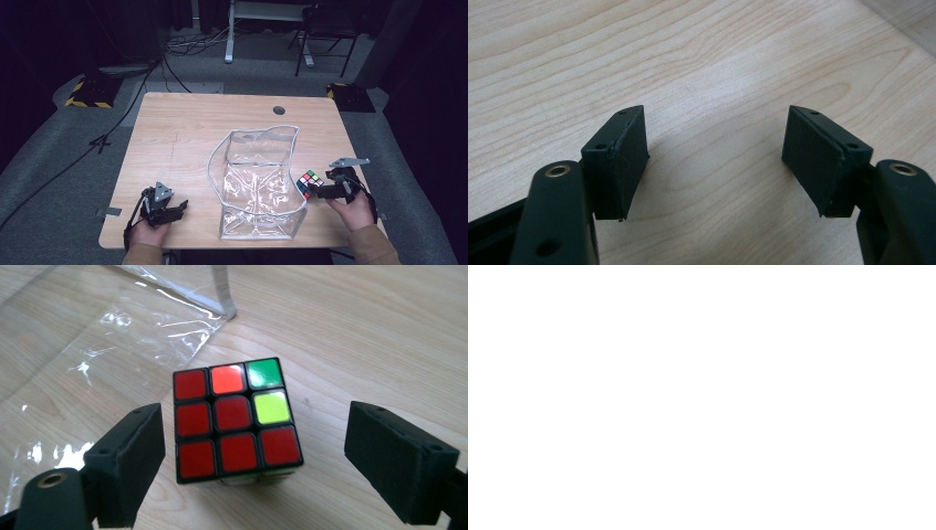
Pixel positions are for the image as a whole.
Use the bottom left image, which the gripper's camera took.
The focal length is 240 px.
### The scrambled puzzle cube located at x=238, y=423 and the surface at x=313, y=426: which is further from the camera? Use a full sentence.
Of the scrambled puzzle cube located at x=238, y=423 and the surface at x=313, y=426, the one with the larger depth is the surface at x=313, y=426.

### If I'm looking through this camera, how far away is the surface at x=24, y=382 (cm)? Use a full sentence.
Looking through the camera, the surface at x=24, y=382 is about 19.0 cm away.

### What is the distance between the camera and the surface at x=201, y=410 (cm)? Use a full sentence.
From where the picture was taken, the surface at x=201, y=410 is about 11.7 cm away.

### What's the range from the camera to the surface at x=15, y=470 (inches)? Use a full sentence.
The surface at x=15, y=470 lies at roughly 6.4 in from the camera.

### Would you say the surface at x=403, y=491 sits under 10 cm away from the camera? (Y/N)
Y

